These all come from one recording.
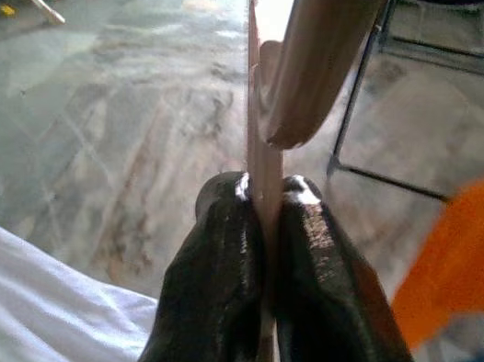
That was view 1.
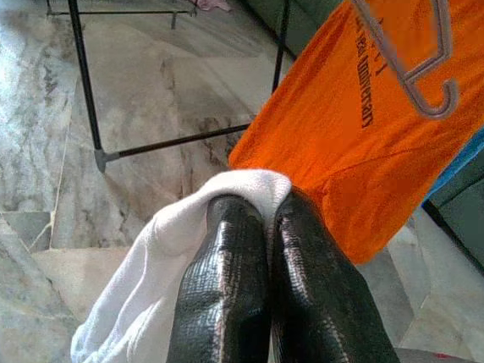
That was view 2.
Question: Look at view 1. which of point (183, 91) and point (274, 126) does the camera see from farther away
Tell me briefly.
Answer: Probably point (183, 91).

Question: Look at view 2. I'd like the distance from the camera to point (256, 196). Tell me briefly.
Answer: Roughly 0.082m.

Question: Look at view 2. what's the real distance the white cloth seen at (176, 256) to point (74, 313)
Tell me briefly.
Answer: Around 0.704m, point to point.

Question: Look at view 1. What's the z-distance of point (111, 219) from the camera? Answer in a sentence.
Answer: It's 0.917m away.

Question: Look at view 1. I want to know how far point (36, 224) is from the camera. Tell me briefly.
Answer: Maybe 0.904m.

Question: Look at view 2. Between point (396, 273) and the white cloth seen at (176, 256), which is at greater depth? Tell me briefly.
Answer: Point (396, 273).

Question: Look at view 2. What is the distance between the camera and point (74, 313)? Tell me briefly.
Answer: 0.686m from the camera.

